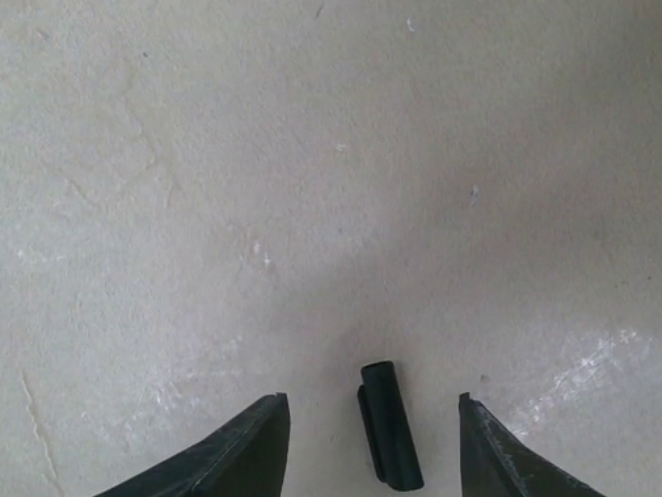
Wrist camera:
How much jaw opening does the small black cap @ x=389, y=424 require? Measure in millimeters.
14 millimeters
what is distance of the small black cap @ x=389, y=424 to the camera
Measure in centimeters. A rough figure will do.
18 centimeters
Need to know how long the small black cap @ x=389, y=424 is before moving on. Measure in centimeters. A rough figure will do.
4 centimeters
